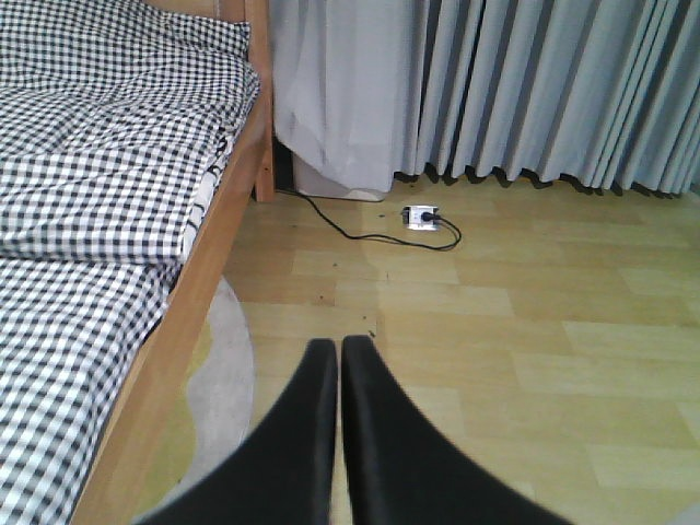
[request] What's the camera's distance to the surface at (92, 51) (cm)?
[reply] Its depth is about 135.9 cm.
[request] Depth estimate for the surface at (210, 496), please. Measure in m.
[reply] Estimated at 0.064 m.
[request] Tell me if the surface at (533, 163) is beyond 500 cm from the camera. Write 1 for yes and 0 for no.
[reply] 0
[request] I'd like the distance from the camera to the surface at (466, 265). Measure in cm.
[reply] Looks like 167.4 cm.
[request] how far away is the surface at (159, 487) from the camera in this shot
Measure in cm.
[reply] That's 103.3 cm.
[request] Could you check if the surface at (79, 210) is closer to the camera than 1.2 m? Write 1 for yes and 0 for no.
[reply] 1
